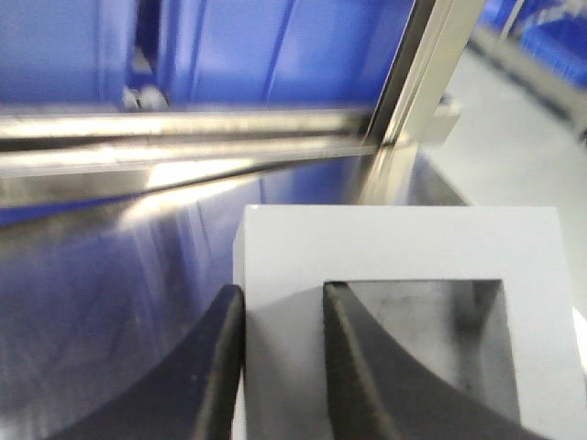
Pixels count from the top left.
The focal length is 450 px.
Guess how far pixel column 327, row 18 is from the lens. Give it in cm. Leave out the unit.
52.3
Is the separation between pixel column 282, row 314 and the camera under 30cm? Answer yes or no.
yes
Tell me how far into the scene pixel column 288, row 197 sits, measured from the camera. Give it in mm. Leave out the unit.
509
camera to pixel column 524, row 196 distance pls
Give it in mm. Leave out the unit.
1837
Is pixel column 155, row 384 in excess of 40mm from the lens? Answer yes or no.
yes
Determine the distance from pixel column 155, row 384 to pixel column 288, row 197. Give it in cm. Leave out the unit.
43.8
